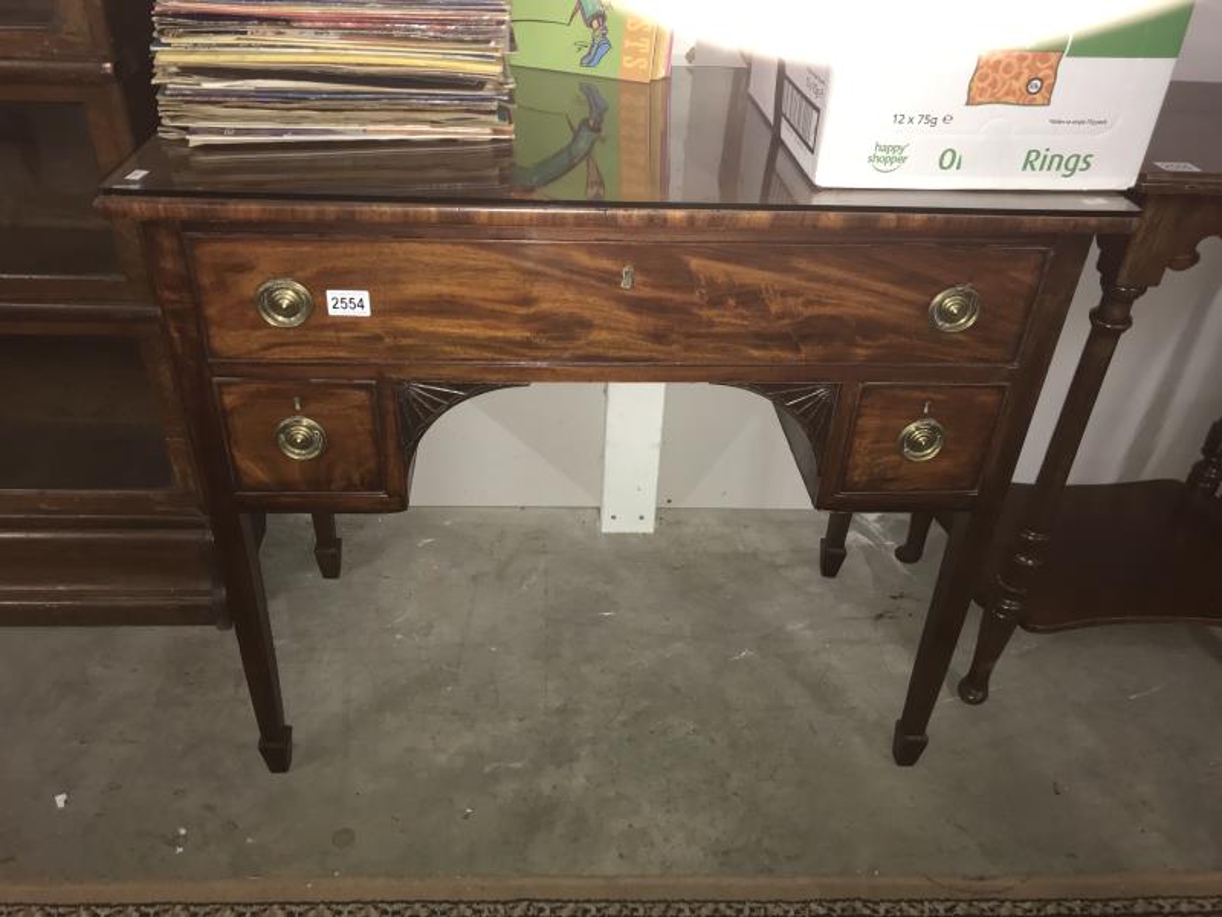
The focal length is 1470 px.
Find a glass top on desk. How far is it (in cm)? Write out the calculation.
Pixel: (570, 159)
Edges: (104, 190), (1120, 197)
Size in the image = sqrt((1120 - 104)^2 + (197 - 190)^2) = 1016 px
Actual size: about 101.7 cm
Distance from the camera = focal length * actual size / size in the image = 1470 * 101.7 / 1016 = 147.1 cm
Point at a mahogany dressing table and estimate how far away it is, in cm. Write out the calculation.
Pixel: (594, 304)
Edges: (167, 312), (1053, 335)
Size in the image = sqrt((1053 - 167)^2 + (335 - 312)^2) = 886 px
Actual size: about 89.0 cm
Distance from the camera = focal length * actual size / size in the image = 1470 * 89.0 / 886 = 147.7 cm
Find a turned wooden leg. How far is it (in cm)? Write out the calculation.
Pixel: (1051, 477)
Edges: (973, 702), (1120, 243)
Size in the image = sqrt((1120 - 973)^2 + (702 - 243)^2) = 482 px
Actual size: about 59.1 cm
Distance from the camera = focal length * actual size / size in the image = 1470 * 59.1 / 482 = 180.2 cm
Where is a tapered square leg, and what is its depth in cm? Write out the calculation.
Pixel: (940, 631)
Edges: (903, 763), (973, 512)
Size in the image = sqrt((973 - 903)^2 + (763 - 512)^2) = 261 px
Actual size: about 31.0 cm
Distance from the camera = focal length * actual size / size in the image = 1470 * 31.0 / 261 = 174.6 cm
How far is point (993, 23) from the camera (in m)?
1.384
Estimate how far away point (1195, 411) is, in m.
2.298
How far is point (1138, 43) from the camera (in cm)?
140.8
